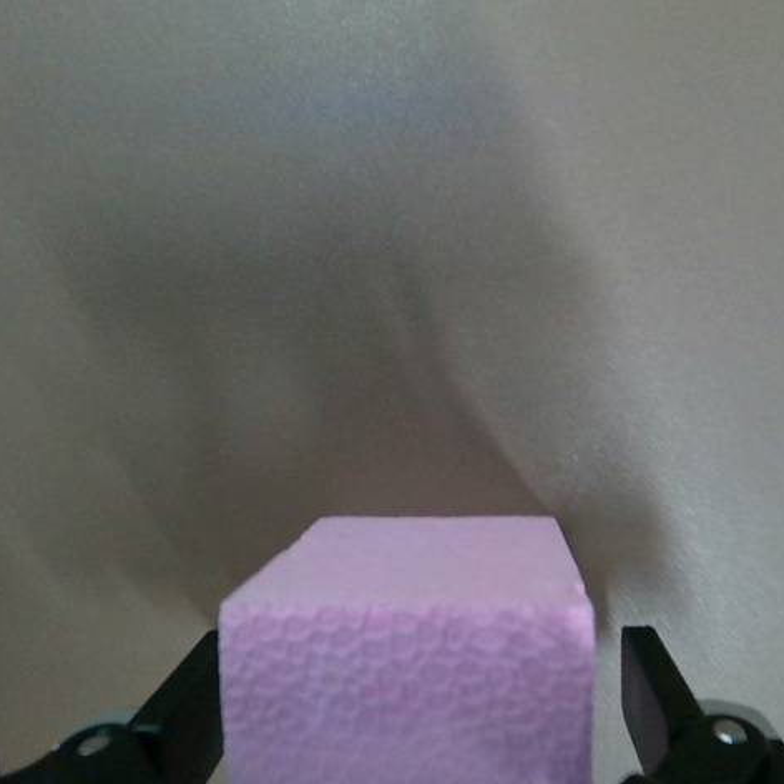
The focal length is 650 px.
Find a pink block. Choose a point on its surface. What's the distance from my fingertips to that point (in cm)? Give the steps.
Where the fingertips would meet: pixel (433, 635), depth: about 16.4 cm
Pink block: pixel (407, 656), depth: about 10.2 cm
Ahead = object depth - fingertip depth = 10.2 - 16.4 = -6.2 cm
Right of the fingertips: about 0.0 cm
Down from the fingertips: about -1.9 cm
Total distance = sqrt(ahead^2 + right^2 + down^2) = sqrt((-6.2)^2 + 0.0^2 + (-1.9)^2) = 6.5 cm
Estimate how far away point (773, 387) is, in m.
0.16
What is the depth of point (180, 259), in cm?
15.9
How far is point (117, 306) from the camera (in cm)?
16.0
